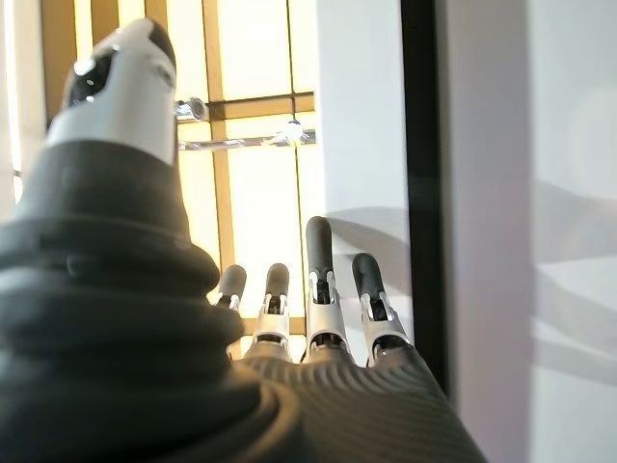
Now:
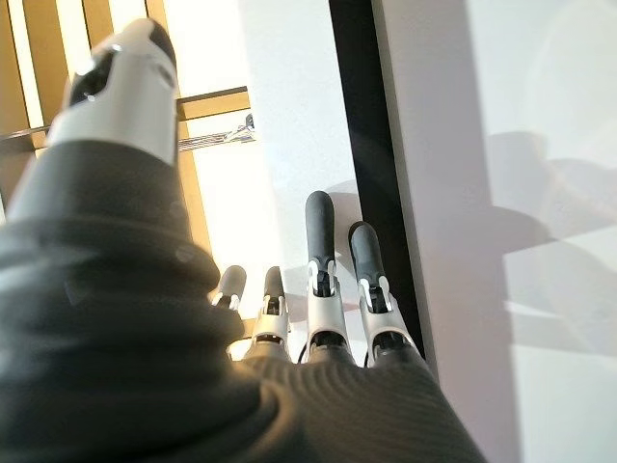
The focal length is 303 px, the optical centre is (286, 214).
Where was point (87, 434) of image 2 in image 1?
on the gripper
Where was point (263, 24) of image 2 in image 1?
[339, 49]
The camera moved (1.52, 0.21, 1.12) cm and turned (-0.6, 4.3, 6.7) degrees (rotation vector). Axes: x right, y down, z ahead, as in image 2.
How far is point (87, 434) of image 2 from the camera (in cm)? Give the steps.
In image 1: it moves with the camera, so can't triangulate
Estimated depth ≈ 4.4 cm
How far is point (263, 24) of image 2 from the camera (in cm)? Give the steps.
In image 1: (339, 49)
Lens distortion: small
Without the rotation = (339, 49) rotated by (0.6, -4.3, -6.7) degrees = (296, 42)
Parallax in x = 296 − 263 = 33 px
Pixels from centre = 296 − 286 = 10 px
Depth = (focal length × move right − pixels from centre × move ahead) / parallax = (303 × 1.52 − 10 × 1.12) / 33 = (460.56 − 11.2) / 33 = 449.36 / 33 = 13.6 cm
